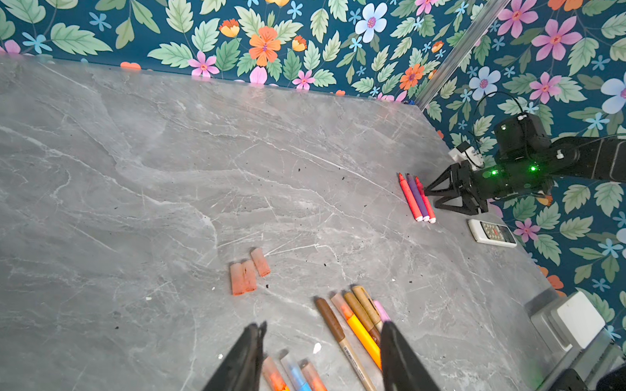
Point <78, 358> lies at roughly 27.2 cm from the camera.
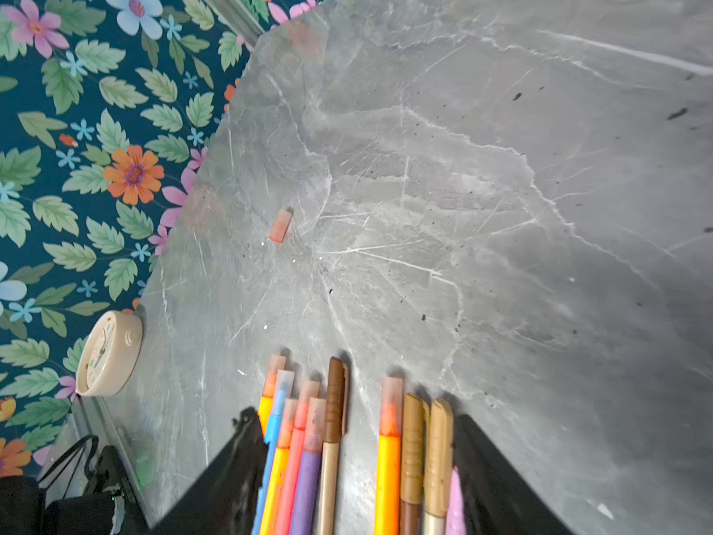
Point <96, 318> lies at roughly 55.5 cm from the camera.
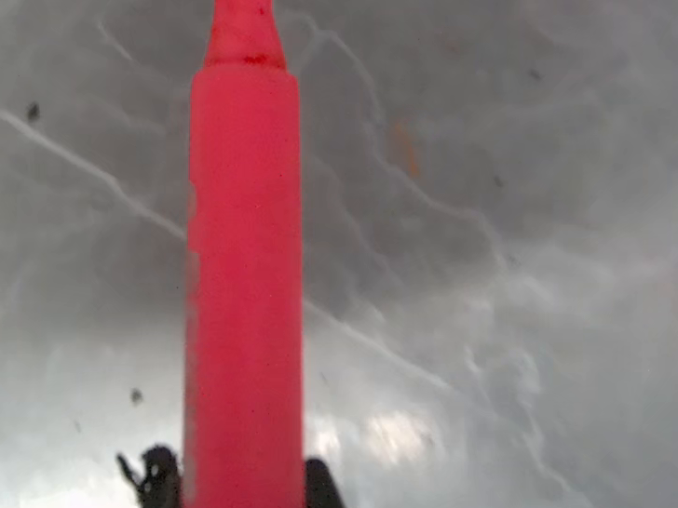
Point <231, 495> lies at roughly 7.8 cm from the camera.
